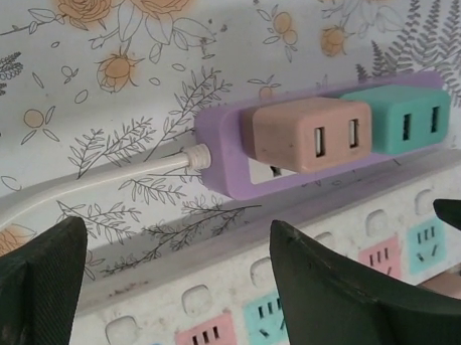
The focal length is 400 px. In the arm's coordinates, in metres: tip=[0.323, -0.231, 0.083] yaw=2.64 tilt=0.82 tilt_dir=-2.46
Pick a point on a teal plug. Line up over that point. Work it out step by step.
Teal plug: at (399, 116)
Going straight down, the gripper lands at: (128, 194)
Offset right in the picture ≈ 0.104 m
Offset up in the picture ≈ 0.042 m
Picture right, in the arm's axes = (cos(yaw), sin(yaw)) = (cos(2.64), sin(2.64)) = (-0.877, 0.481)
Picture up, in the arm's axes = (-sin(yaw), cos(yaw)) = (-0.481, -0.877)
Move = offset right × picture right + offset up × picture up = 0.104 × (-0.877, 0.481) + 0.042 × (-0.481, -0.877) = (-0.111, 0.013) m
Goal = tip + move = (0.323, -0.231) + (-0.111, 0.013) = (0.212, -0.218) m
Length of the move = √((-0.111)² + 0.013²) = 0.112 m
Lined up before moving (within 0.02 m)? 0.112 ≥ 0.02, so no
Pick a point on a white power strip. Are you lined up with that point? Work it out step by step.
White power strip: at (258, 322)
Going straight down, the gripper lands at: (128, 194)
Offset right in the picture ≈ 0.067 m
Offset up in the picture ≈ -0.075 m
Picture right, in the arm's axes = (cos(yaw), sin(yaw)) = (cos(2.64), sin(2.64)) = (-0.877, 0.481)
Picture up, in the arm's axes = (-sin(yaw), cos(yaw)) = (-0.481, -0.877)
Move = offset right × picture right + offset up × picture up = 0.067 × (-0.877, 0.481) + (-0.075) × (-0.481, -0.877) = (-0.023, 0.098) m
Goal = tip + move = (0.323, -0.231) + (-0.023, 0.098) = (0.300, -0.133) m
Length of the move = √((-0.023)² + 0.098²) = 0.101 m
Lined up (within 0.02 m)? 0.101 ≥ 0.02, so no
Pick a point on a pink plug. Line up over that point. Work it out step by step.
Pink plug: at (310, 134)
Going straight down, the gripper lands at: (128, 194)
Offset right in the picture ≈ 0.056 m
Offset up in the picture ≈ 0.034 m
Picture right, in the arm's axes = (cos(yaw), sin(yaw)) = (cos(2.64), sin(2.64)) = (-0.877, 0.481)
Picture up, in the arm's axes = (-sin(yaw), cos(yaw)) = (-0.481, -0.877)
Move = offset right × picture right + offset up × picture up = 0.056 × (-0.877, 0.481) + 0.034 × (-0.481, -0.877) = (-0.065, -0.003) m
Goal = tip + move = (0.323, -0.231) + (-0.065, -0.003) = (0.258, -0.234) m
Length of the move = √((-0.065)² + (-0.003)²) = 0.065 m
Lined up before moving (within 0.02 m)? 0.065 ≥ 0.02, so no
